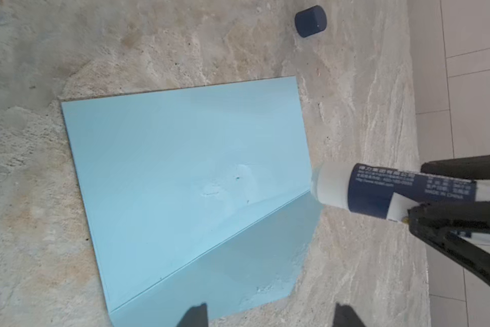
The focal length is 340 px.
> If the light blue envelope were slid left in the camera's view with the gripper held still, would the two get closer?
No.
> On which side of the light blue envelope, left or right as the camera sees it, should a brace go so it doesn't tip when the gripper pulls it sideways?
Right.
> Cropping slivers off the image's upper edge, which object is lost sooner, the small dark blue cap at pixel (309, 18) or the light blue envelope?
The small dark blue cap.
